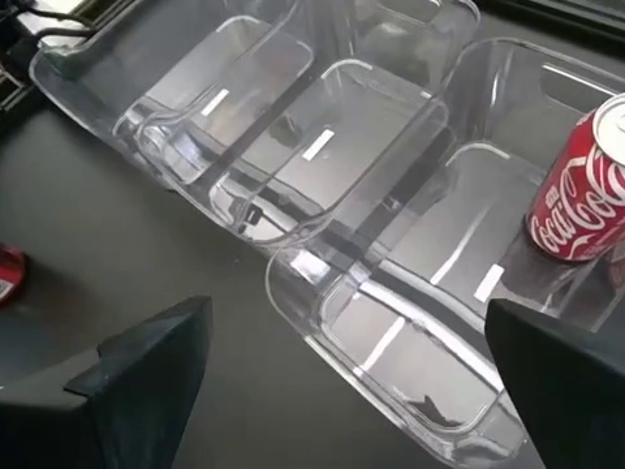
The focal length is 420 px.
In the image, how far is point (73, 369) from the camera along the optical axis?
64 millimetres

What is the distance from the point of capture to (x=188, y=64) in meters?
0.525

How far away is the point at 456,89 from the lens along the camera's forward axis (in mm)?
334

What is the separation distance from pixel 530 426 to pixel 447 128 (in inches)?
13.04

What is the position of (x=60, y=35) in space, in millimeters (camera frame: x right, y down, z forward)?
(-311, -245, 514)

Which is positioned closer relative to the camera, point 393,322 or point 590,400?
point 590,400

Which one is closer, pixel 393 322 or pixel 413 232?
pixel 393 322

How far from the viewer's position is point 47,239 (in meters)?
0.452

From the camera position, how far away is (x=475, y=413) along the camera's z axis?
30.5 centimetres

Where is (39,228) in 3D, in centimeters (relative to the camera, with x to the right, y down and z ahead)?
(-30.3, -0.6, 46.0)

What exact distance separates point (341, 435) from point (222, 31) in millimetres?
489

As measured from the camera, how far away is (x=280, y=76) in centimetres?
48.3

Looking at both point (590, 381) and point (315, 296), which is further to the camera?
point (315, 296)

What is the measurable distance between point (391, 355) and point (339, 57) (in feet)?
1.071

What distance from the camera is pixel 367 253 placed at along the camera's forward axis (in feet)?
1.223

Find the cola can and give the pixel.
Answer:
[619, 176]

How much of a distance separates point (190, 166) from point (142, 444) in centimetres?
41.2

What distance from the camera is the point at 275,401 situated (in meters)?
0.336
